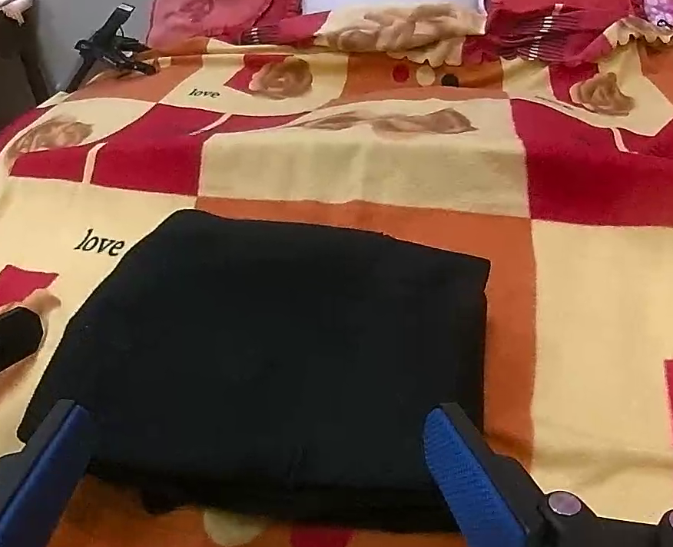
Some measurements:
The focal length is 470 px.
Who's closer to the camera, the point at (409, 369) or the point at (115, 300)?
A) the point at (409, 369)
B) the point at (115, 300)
A
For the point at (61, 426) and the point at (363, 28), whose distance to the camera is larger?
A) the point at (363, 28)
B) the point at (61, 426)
A
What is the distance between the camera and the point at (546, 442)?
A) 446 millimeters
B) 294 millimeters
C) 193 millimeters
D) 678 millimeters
C
